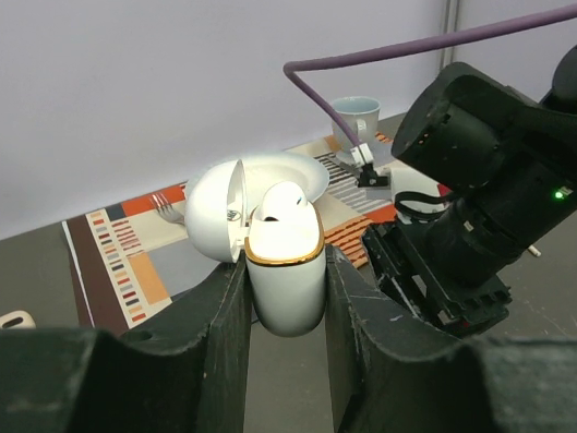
The depth of the surface at column 274, row 124 is 80.6 centimeters.
The direct distance between the surface at column 79, row 334 and the surface at column 148, row 148 works out to 70.9 centimeters.
In the real scene, the surface at column 50, row 0 and the surface at column 77, row 314 are separated by 40.7 centimeters, point to point.
Checking the surface at column 50, row 0 against the surface at column 148, row 148, the farther from the camera turns out to be the surface at column 148, row 148.
